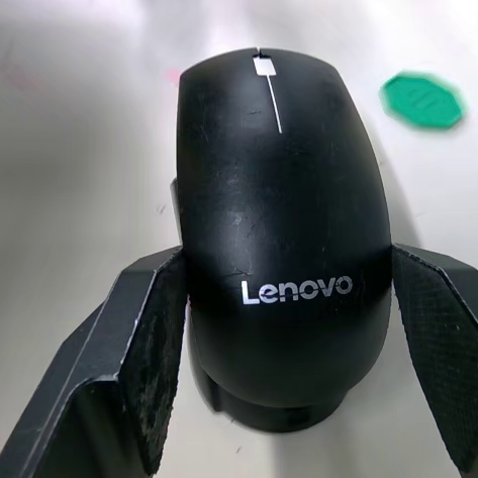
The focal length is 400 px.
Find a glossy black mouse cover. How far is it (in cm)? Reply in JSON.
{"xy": [281, 197], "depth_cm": 9.1}
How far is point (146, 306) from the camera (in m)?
0.06
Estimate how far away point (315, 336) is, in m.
0.09
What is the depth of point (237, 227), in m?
0.09
